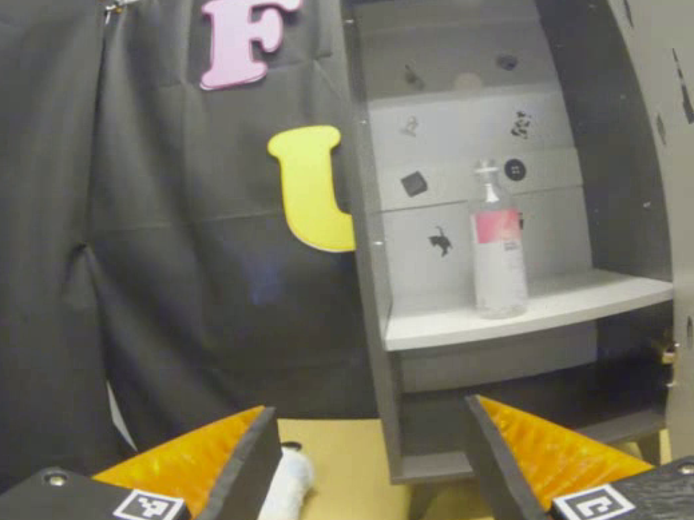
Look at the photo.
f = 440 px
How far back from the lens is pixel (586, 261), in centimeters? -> approximately 68.8 cm
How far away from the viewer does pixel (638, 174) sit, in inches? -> approximately 18.3 in
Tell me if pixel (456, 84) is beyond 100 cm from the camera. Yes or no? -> no
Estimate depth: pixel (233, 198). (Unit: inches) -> approximately 38.4 in
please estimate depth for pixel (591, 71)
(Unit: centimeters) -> approximately 52.0 cm
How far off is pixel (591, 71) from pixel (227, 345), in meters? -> approximately 1.002 m
